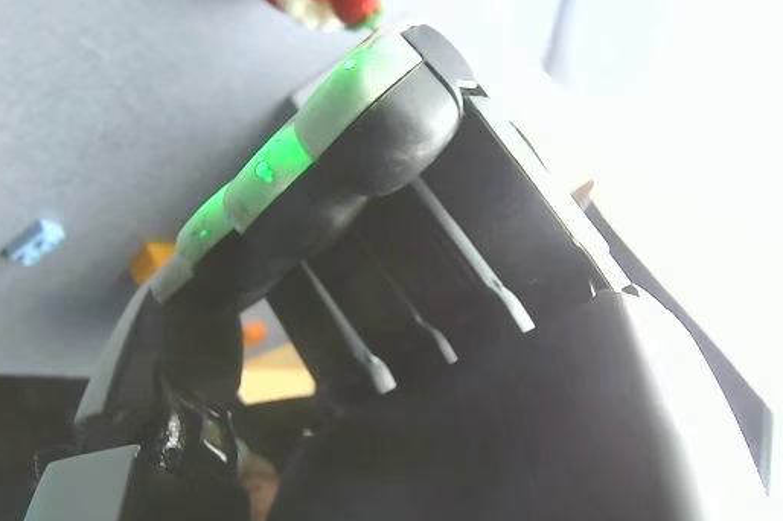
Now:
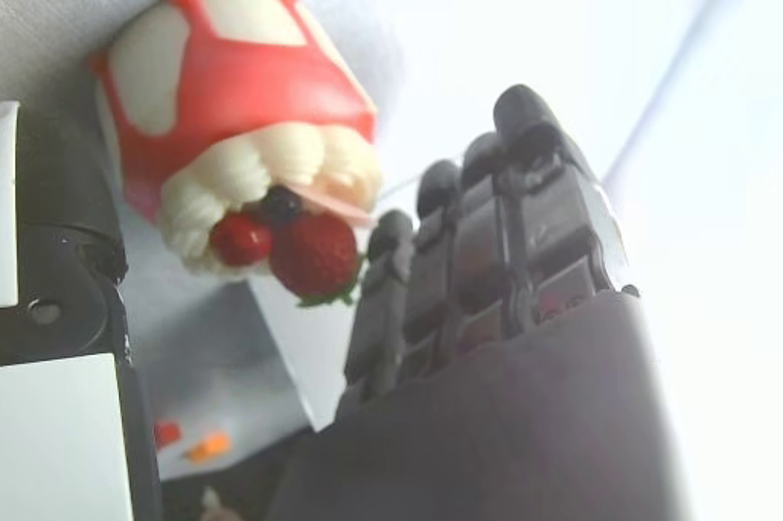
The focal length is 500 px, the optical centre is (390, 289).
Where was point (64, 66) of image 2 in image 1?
out of view
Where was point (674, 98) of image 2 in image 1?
out of view
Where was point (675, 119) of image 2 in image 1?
out of view
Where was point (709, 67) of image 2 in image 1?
out of view
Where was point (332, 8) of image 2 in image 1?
out of view
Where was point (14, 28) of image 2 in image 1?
out of view
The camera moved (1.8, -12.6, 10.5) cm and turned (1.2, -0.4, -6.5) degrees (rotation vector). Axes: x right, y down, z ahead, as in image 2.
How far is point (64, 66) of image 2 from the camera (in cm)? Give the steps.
Same point in image 1: out of view, so can't triangulate
Depth by eye ≈ 11.5 cm
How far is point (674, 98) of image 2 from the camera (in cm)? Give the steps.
Same point in image 1: out of view, so can't triangulate
Depth by eye ≈ 30.4 cm
